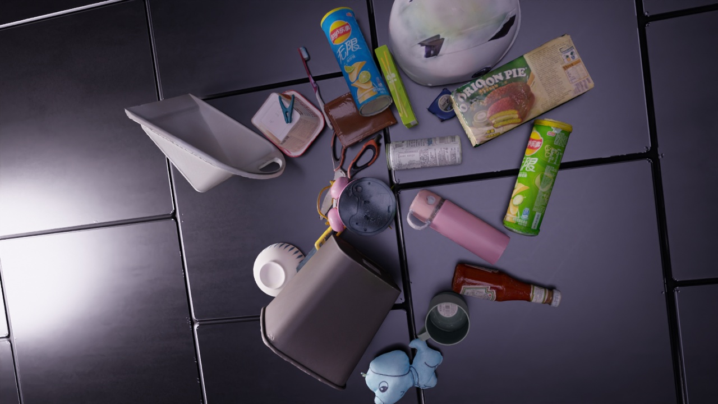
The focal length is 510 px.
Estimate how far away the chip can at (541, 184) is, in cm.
98.1
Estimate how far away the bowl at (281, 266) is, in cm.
109.9
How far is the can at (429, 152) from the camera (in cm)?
102.6
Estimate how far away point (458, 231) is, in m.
0.981
